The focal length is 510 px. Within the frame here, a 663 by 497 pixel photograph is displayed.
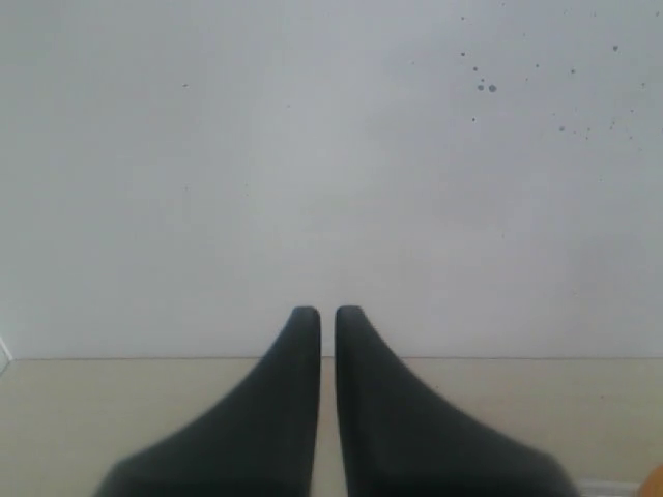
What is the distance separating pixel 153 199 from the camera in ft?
1.614

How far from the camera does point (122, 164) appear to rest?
0.473m

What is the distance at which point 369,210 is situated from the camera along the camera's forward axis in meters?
0.491

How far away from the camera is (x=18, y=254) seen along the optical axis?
53.5 cm

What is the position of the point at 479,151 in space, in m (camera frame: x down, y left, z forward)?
(-0.066, -0.133, 0.455)

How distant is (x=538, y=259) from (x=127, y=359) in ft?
1.577

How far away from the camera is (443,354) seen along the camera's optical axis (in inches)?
23.53

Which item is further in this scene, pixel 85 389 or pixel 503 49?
pixel 85 389

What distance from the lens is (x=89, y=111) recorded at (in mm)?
446

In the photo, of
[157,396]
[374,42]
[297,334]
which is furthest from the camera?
[157,396]

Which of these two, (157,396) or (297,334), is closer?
(297,334)

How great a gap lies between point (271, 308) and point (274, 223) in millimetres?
113

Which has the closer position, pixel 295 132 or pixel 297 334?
pixel 297 334

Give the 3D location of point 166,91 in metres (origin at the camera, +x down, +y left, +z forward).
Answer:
(-0.113, 0.138, 0.435)

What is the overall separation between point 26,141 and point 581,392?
0.619 meters

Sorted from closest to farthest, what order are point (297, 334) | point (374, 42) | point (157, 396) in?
point (297, 334) → point (374, 42) → point (157, 396)

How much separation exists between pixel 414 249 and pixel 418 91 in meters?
0.161

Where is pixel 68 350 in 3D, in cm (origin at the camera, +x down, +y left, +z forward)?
(14.8, 30.8, 60.9)

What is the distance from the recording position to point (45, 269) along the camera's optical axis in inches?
21.44

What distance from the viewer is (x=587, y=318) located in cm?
55.8

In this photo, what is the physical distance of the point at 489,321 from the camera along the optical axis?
22.28 inches

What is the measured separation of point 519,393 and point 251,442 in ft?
1.887

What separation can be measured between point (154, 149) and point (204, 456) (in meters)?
0.441
